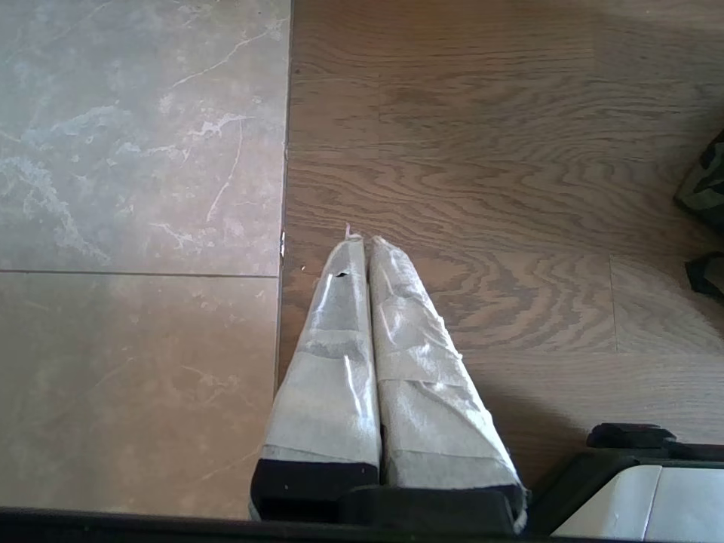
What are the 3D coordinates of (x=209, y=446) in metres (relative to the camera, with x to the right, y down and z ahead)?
(-0.191, 0.218, 0.588)

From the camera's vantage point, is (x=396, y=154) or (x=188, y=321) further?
(x=396, y=154)

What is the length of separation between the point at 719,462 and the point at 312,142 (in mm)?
560

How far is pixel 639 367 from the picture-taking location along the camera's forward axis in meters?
0.655

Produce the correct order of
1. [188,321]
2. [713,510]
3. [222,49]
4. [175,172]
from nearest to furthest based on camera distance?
1. [713,510]
2. [188,321]
3. [175,172]
4. [222,49]

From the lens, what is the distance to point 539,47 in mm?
733

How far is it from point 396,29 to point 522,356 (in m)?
0.499

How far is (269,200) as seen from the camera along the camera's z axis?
668 mm

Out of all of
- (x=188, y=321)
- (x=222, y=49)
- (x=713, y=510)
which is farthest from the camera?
(x=222, y=49)

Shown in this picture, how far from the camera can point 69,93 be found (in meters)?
0.680

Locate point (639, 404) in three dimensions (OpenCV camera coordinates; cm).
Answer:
(35.2, 17.0, 64.7)

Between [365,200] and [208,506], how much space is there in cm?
44.0

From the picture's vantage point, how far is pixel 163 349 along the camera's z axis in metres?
0.611

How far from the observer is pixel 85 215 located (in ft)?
2.109

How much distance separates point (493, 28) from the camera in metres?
0.735

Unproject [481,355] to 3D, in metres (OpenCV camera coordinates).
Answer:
(0.153, 0.110, 0.647)

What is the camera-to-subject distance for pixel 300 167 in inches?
26.81

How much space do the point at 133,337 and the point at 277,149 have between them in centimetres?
32.3

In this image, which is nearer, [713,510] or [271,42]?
[713,510]

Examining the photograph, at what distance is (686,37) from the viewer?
74.6cm

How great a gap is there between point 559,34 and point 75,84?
71.4cm

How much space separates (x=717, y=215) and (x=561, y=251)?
0.622 ft
